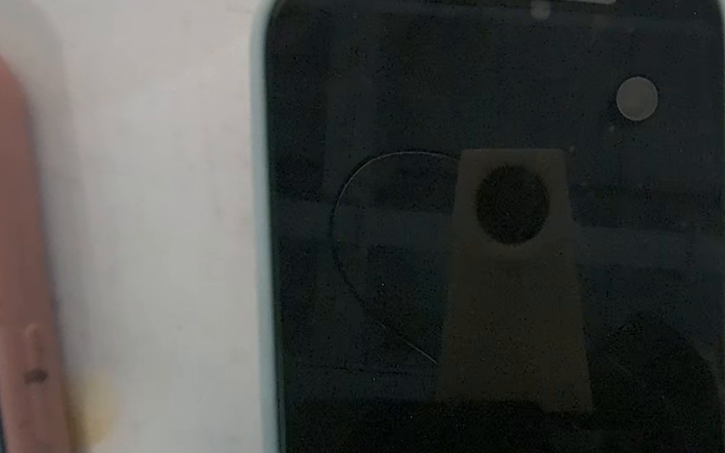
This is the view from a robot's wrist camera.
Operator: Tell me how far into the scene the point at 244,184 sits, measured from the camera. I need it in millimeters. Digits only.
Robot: 100
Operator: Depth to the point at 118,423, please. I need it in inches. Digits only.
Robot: 4.2
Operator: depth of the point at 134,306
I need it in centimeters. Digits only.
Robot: 10.6
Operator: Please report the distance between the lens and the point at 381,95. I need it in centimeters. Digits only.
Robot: 8.7
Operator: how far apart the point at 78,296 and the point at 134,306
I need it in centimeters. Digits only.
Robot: 1.0
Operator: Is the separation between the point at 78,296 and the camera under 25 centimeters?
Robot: Yes
